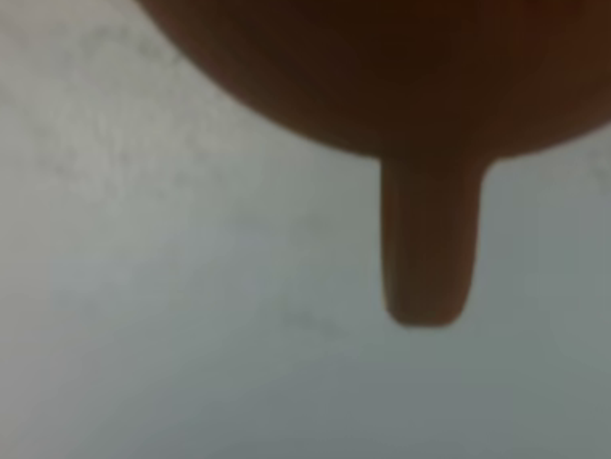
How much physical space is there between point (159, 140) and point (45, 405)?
72mm

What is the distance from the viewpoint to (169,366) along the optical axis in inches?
8.52

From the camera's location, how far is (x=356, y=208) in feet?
0.645

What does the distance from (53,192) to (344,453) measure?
0.089 meters

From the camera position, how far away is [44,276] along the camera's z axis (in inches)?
8.14

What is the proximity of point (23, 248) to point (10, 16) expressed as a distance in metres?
0.048

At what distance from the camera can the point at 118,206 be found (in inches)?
7.80

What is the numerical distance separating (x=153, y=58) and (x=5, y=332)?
7.1 cm

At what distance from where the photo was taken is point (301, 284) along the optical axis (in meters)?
0.205

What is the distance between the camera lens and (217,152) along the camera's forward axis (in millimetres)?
192

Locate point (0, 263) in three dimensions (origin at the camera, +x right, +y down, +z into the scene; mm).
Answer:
(-62, 7, 206)

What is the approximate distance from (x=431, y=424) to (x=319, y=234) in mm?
56

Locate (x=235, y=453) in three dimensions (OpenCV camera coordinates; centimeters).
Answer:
(-1.6, 5.2, 22.8)

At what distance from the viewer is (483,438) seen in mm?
224

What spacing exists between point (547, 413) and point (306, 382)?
56 millimetres

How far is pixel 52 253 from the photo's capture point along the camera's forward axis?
0.204 m

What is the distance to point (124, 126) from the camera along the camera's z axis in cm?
19.0

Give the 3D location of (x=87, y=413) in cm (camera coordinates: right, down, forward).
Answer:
(-4.9, 4.2, 22.4)
